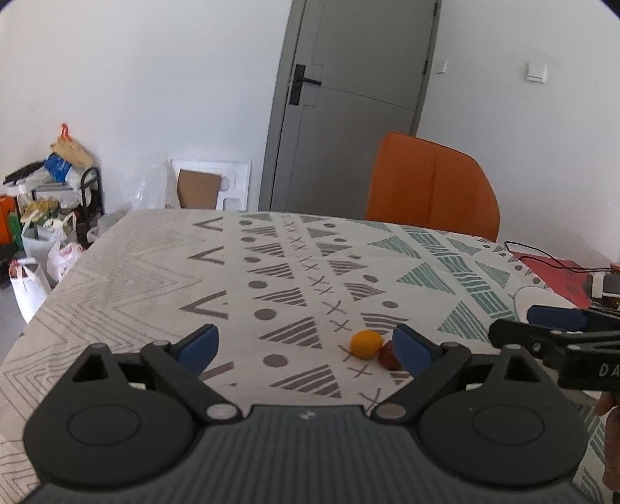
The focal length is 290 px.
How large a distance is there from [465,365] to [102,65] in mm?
1869

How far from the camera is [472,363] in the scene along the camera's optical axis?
0.264 feet

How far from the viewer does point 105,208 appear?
143.5 cm

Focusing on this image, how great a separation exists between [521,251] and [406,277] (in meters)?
0.486

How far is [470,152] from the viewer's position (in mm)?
1150

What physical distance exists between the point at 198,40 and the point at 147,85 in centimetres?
36.1

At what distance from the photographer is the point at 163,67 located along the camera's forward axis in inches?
44.57

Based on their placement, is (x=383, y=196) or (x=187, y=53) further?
(x=187, y=53)

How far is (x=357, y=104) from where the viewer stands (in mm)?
1448

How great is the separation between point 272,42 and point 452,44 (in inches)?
39.50

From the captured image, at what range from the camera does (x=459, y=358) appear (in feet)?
0.267

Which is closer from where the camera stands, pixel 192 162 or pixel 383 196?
pixel 383 196

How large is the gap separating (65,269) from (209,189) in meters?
0.885

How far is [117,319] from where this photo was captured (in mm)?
198

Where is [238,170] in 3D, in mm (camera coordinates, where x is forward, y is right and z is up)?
(1507, -383, 490)

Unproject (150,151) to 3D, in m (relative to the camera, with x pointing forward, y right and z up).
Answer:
(1.352, -0.877, 0.603)

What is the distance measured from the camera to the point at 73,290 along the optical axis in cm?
20.9

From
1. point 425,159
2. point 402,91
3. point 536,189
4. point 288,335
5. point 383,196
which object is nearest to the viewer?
point 288,335

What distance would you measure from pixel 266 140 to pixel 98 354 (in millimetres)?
1558

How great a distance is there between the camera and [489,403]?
0.055 meters

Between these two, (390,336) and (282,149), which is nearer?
(390,336)

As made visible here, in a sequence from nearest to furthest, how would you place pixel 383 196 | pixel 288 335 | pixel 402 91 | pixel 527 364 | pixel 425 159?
pixel 527 364
pixel 288 335
pixel 383 196
pixel 425 159
pixel 402 91

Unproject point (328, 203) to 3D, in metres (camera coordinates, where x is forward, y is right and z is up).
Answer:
(1.712, 0.125, 0.337)
